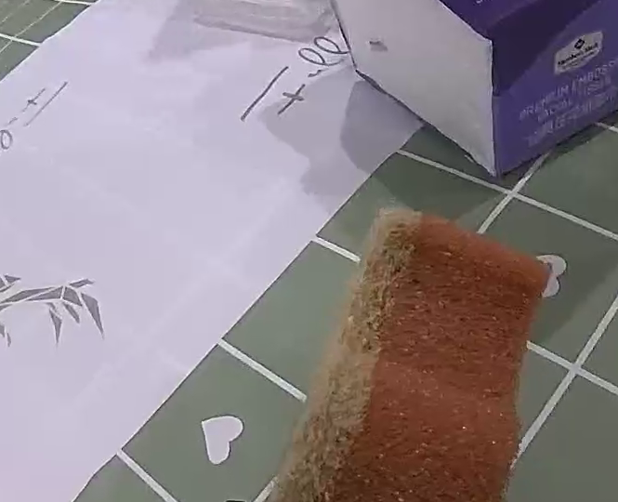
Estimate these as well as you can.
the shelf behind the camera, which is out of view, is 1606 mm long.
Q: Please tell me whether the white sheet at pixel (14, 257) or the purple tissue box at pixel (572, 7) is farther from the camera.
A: The white sheet
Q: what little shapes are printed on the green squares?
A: there are white hearts printed on them.
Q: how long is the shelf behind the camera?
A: the shelf is 1606 mm long.
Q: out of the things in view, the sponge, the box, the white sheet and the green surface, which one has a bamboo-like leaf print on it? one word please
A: sheet
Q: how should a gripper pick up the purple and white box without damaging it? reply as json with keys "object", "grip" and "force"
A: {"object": "purple and white box", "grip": "hold it by two opposite sides", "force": "light, so the sides don't cave in"}
